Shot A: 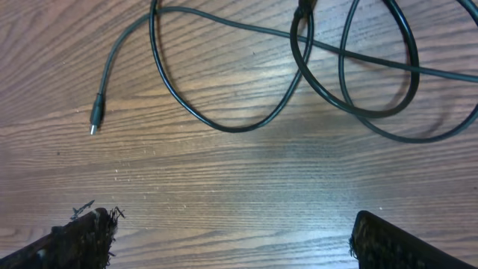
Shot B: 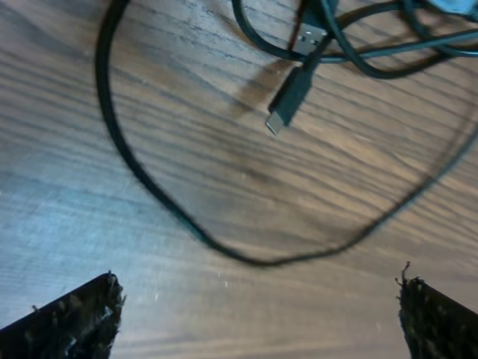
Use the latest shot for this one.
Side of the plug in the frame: right.
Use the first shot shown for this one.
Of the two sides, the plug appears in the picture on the left.
